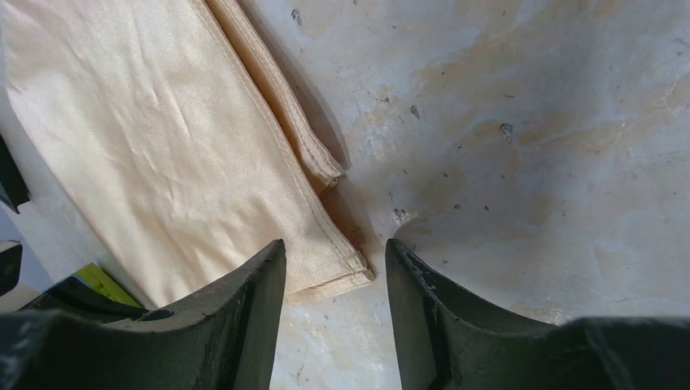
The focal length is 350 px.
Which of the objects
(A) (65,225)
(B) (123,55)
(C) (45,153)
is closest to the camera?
(B) (123,55)

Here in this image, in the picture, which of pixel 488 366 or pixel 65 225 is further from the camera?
pixel 65 225

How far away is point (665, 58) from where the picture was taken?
81 mm

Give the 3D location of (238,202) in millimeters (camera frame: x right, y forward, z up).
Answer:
(-57, 188, -3)

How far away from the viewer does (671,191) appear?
90 mm

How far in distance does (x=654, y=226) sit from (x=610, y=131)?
0.097 feet

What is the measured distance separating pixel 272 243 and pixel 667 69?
0.127 meters

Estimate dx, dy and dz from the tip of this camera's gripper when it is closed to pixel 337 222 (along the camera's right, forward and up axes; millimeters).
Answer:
(0, 14, 9)

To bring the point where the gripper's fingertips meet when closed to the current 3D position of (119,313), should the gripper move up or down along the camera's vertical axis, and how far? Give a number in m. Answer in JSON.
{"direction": "down", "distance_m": 0.081}

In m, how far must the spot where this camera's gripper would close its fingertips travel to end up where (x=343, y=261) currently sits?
0.018

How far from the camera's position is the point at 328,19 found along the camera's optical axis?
123 millimetres

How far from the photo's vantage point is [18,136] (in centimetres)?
37.7

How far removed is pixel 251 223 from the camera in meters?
0.190

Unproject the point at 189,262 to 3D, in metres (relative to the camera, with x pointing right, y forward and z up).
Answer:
(-0.113, 0.255, -0.047)

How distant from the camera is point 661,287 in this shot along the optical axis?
10.1 cm

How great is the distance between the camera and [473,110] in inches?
4.28

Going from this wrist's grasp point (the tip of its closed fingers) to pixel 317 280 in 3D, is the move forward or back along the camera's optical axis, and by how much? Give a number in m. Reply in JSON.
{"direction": "forward", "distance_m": 0.031}

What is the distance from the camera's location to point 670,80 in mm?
82

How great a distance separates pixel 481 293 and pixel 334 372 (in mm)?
129

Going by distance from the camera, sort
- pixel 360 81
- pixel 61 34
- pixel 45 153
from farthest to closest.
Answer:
pixel 45 153, pixel 61 34, pixel 360 81

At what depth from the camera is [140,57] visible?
0.182 meters

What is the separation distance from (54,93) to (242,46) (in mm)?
207

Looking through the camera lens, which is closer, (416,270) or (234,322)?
(234,322)

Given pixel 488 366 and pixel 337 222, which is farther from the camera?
pixel 337 222

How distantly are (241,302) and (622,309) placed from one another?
4.56 inches

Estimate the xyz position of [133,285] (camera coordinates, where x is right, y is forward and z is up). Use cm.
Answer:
(-22.7, 37.5, -9.5)

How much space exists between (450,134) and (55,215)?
0.508 meters
